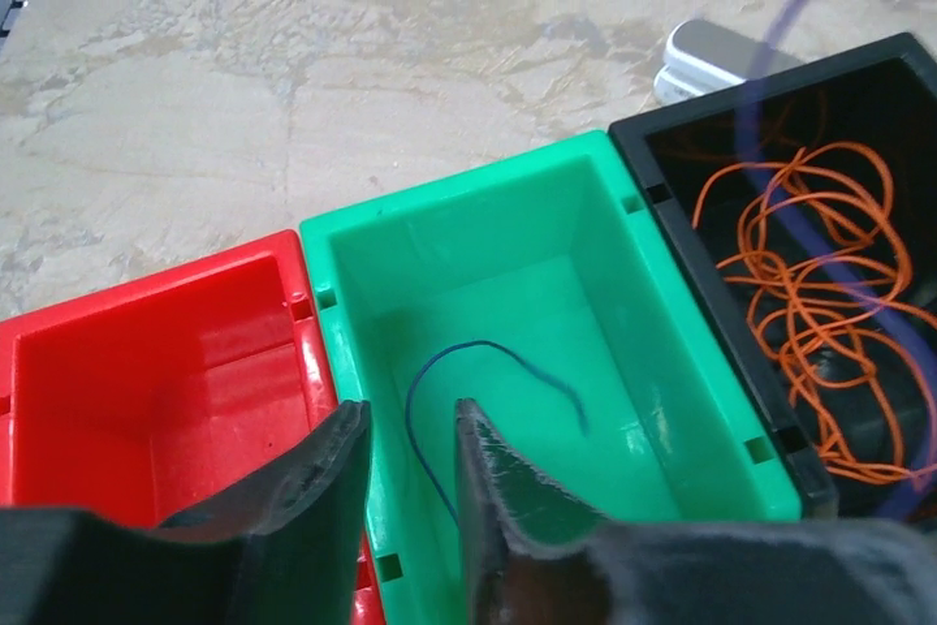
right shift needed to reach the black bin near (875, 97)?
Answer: Yes
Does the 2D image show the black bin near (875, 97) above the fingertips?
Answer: Yes
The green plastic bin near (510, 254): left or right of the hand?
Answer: Right
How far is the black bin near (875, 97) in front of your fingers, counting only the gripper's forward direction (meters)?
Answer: 0.128 m
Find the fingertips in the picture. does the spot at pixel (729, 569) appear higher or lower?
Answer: Lower
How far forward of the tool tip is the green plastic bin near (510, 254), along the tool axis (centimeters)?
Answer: 11.2 cm
